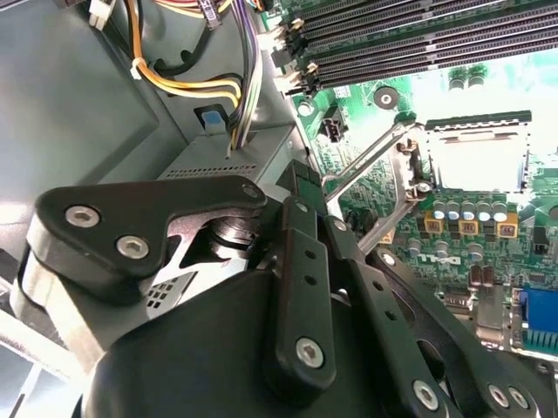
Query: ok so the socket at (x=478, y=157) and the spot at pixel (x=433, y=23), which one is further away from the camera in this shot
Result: socket at (x=478, y=157)
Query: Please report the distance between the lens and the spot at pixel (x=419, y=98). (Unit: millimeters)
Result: 160
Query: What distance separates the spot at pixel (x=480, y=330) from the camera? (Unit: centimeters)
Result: 21.2
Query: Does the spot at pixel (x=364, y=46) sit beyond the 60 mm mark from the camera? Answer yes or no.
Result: Yes.
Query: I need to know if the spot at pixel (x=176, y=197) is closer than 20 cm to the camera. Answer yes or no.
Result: Yes.
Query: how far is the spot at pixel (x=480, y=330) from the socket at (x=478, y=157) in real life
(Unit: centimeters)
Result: 11.8
